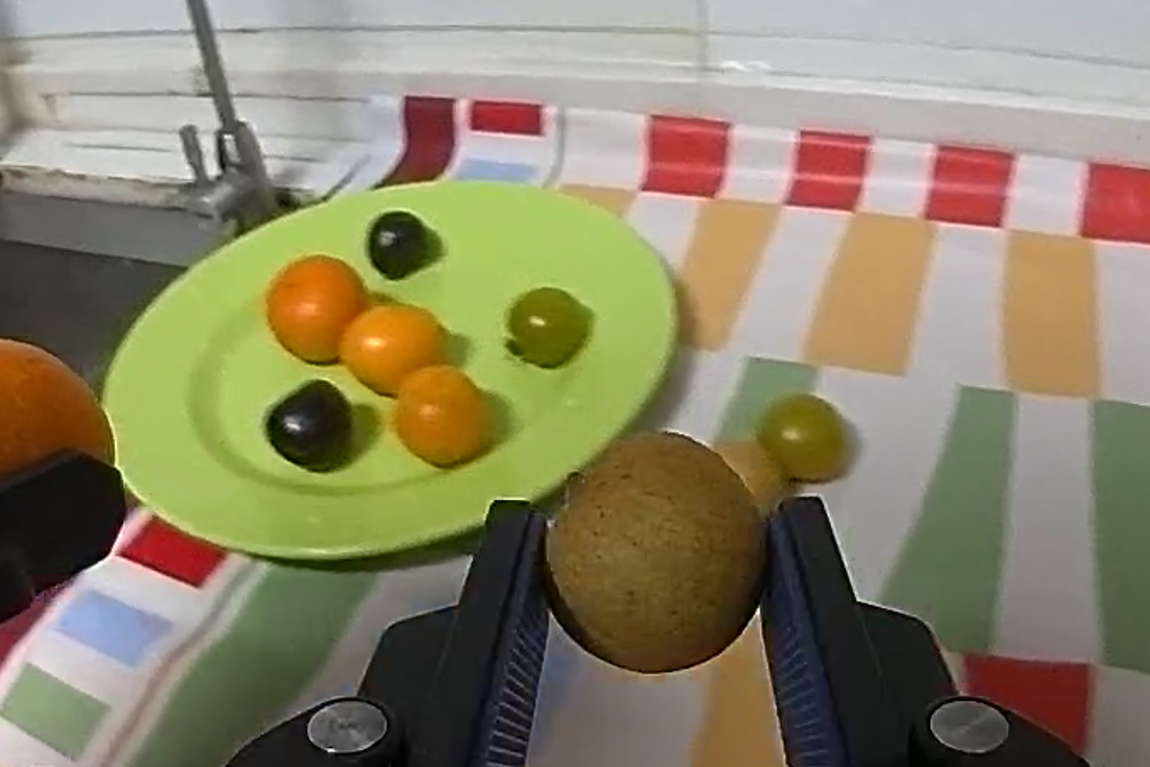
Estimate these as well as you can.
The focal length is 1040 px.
To wedge a folded napkin into the gap between the orange at [314, 296] and the small brownish-yellow round fruit at [652, 548], which side of the small brownish-yellow round fruit at [652, 548] should it go against, from the camera's view: left or right? Left
Starting from the middle of the photo, should the arm slide left or right to avoid the orange at [314, 296]? Right
If someone wrongly assumed the orange at [314, 296] and the small brownish-yellow round fruit at [652, 548] were equally far from the camera, would they underestimate or overestimate how big the small brownish-yellow round fruit at [652, 548] is compared with the orange at [314, 296]? Overestimate
